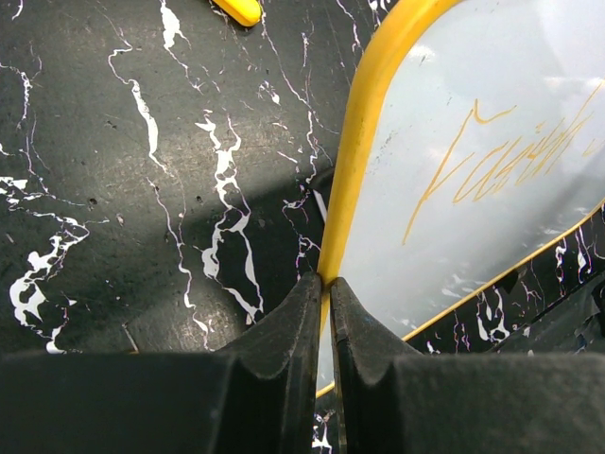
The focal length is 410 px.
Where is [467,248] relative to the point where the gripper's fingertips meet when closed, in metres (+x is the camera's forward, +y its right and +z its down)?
(0.060, 0.079, -0.008)

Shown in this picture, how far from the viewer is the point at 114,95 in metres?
0.265

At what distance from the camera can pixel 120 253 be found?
26.5cm

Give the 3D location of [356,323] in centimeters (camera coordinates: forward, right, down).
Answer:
(9.4, 1.3, 2.2)

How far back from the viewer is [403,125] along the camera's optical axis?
4.06 inches

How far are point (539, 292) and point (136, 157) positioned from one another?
41.4cm

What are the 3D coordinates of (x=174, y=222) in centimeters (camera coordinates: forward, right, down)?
(27.8, -8.5, -0.3)

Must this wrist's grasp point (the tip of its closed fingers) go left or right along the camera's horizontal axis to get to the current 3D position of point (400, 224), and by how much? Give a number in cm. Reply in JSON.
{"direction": "right", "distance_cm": 2.7}

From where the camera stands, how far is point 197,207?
285 mm

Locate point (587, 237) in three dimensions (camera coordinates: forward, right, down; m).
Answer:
(0.466, 0.344, 0.013)

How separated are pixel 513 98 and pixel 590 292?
0.461 metres

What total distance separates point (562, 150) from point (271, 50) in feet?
0.706

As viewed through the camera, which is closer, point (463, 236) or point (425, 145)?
point (425, 145)

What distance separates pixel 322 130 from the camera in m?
0.326

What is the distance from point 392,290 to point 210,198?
0.154 metres

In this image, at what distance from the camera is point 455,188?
0.146 meters

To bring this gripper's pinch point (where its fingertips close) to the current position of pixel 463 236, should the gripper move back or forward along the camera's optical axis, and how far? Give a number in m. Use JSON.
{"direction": "forward", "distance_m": 0.042}

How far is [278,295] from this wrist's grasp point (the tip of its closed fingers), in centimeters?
16.4

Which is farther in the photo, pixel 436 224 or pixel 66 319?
pixel 66 319

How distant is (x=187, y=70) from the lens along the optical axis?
284 mm

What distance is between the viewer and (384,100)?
3.45 inches

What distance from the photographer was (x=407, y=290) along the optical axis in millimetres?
202

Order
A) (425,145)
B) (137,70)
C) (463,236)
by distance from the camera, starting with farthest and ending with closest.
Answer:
1. (137,70)
2. (463,236)
3. (425,145)

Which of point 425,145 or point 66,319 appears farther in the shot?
point 66,319

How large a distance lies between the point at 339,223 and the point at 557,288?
0.433m

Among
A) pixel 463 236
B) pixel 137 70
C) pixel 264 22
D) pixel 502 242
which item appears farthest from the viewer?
pixel 264 22

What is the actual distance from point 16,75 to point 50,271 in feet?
0.377
